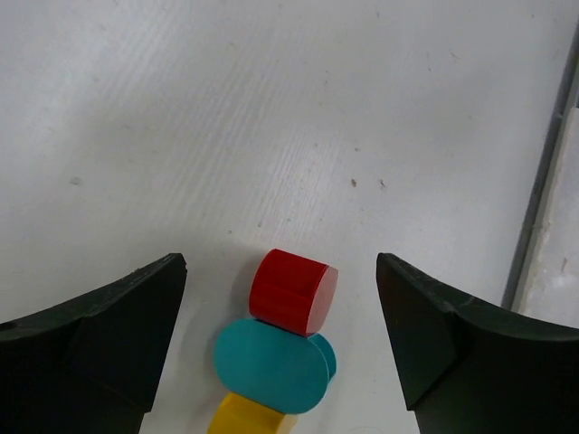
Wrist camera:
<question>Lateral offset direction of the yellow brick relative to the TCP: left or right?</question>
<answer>left</answer>
